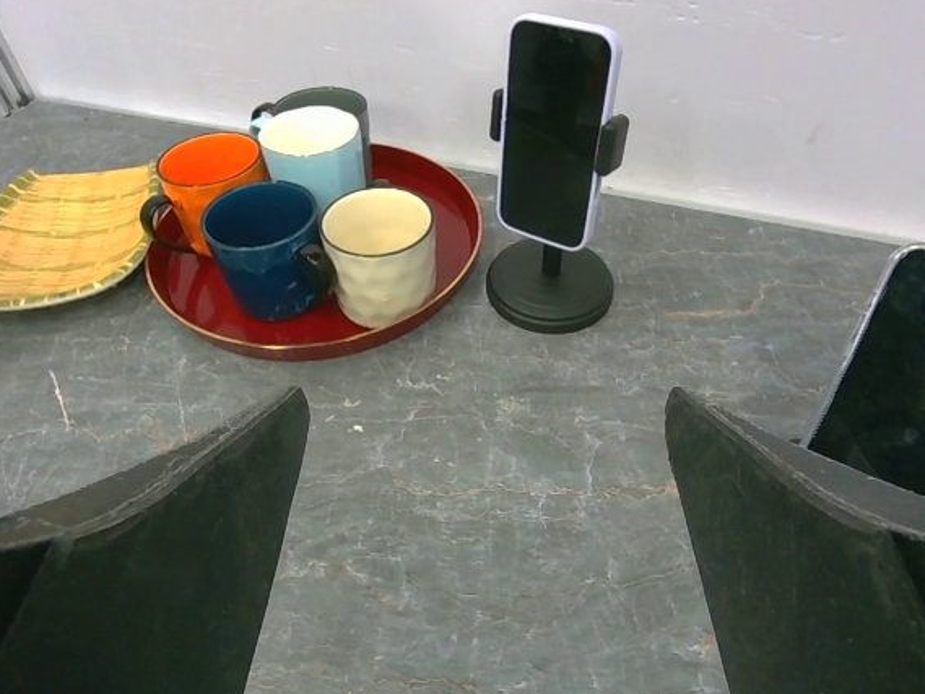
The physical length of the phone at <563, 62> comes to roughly 15 cm.
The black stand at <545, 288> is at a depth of 55 cm.
